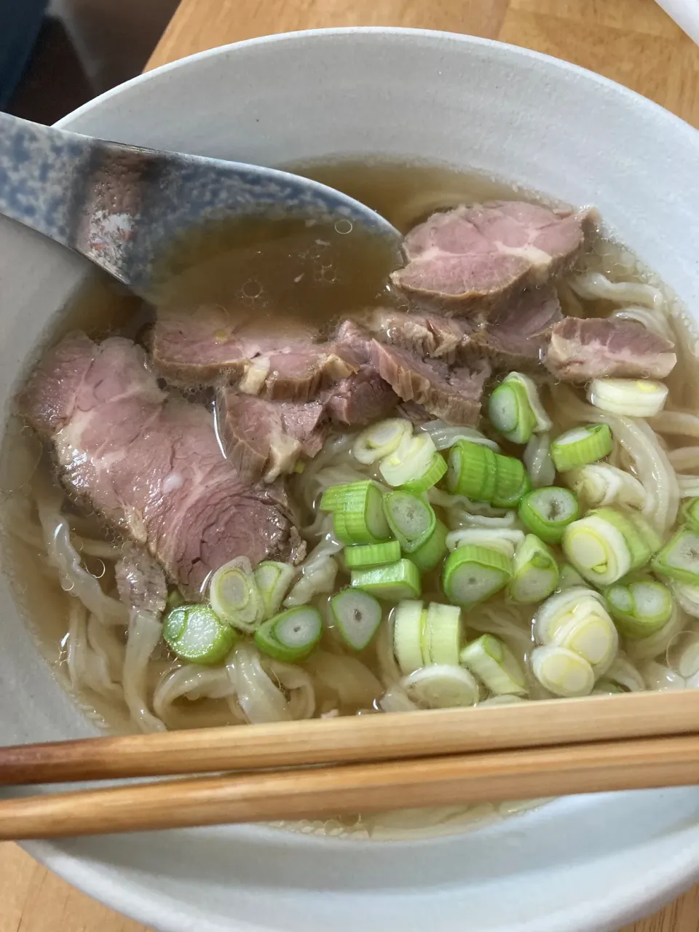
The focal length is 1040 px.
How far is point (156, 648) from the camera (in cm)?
22.9
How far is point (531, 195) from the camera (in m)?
0.266
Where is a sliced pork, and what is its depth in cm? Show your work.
Pixel: (150, 461)
Endpoints: (44, 359), (256, 562)
Size in the image = √((256 - 44)² + (562 - 359)²) = 294 px
Actual size ≈ 6.8 cm
Depth = focal length · actual size / size in the image = 1040 · 6.8 / 294 = 24.1 cm
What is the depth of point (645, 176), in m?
0.245
